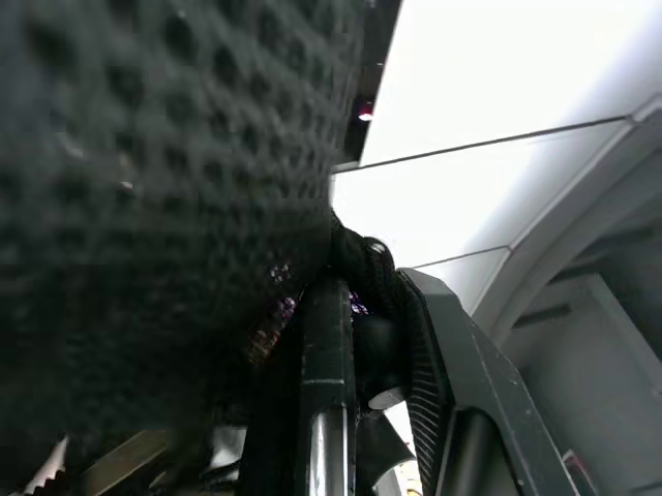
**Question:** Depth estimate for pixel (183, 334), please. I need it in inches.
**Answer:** around 2.9 in

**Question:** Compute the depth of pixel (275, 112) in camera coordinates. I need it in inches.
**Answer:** around 2.6 in

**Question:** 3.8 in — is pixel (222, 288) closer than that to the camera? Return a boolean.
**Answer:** true

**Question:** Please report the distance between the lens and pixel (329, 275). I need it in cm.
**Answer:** around 8.9 cm

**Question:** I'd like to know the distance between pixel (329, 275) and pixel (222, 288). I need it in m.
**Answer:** around 0.025 m

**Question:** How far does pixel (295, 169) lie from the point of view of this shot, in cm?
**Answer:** around 7.3 cm

